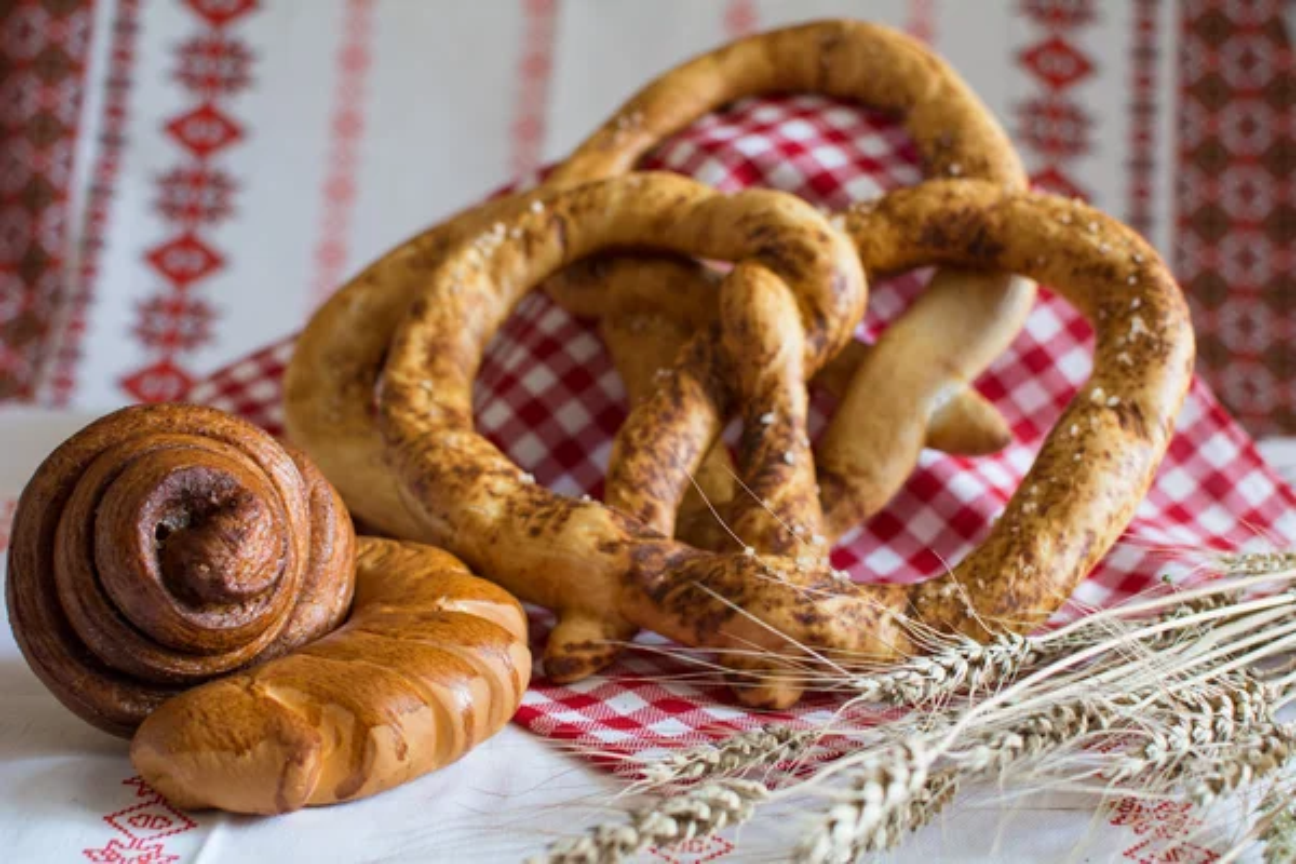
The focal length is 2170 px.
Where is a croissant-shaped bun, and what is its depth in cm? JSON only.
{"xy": [351, 694], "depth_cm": 58.5}
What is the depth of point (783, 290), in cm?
75.7
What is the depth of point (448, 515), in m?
0.717
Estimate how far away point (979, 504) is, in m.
0.824
